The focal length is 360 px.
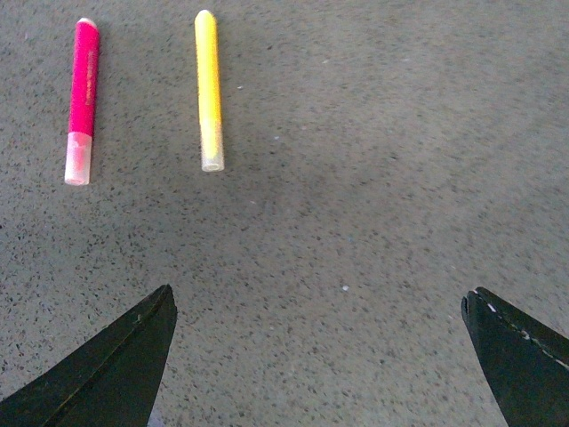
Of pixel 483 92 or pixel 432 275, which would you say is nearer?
pixel 432 275

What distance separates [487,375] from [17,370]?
0.268m

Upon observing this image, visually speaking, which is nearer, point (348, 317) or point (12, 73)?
point (348, 317)

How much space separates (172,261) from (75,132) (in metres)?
0.119

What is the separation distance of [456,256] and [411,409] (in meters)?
0.107

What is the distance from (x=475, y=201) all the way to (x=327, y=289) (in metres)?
0.128

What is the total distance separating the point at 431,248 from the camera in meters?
0.250

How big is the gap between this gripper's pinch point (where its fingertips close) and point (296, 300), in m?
0.143

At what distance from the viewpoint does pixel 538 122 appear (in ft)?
0.909

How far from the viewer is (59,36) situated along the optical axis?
28.6 cm

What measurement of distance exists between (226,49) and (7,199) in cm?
19.9

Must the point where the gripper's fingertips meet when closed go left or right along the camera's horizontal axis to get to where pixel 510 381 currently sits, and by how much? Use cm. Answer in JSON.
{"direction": "right", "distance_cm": 4.4}

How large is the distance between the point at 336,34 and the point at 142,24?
0.161m

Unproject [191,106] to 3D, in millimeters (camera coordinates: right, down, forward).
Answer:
(-72, -86, 273)

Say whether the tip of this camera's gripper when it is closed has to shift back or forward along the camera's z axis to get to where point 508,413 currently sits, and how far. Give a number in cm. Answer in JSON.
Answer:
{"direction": "back", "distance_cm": 1.7}

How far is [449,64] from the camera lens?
28.8cm

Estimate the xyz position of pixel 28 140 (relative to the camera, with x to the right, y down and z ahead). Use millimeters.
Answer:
(-192, -58, 262)

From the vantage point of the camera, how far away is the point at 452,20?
0.979 feet

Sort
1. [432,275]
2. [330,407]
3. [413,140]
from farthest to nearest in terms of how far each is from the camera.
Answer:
[413,140] > [432,275] > [330,407]

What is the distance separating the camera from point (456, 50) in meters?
0.291

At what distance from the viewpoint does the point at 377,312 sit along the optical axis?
239mm

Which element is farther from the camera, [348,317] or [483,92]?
[483,92]

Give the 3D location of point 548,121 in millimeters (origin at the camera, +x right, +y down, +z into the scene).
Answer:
(208, -76, 277)

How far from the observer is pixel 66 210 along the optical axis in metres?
0.250

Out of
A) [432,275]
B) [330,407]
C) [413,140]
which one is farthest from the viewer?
[413,140]

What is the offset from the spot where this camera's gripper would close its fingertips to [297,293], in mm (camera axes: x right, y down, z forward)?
(1, 29, 140)

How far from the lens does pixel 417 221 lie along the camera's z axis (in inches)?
10.03
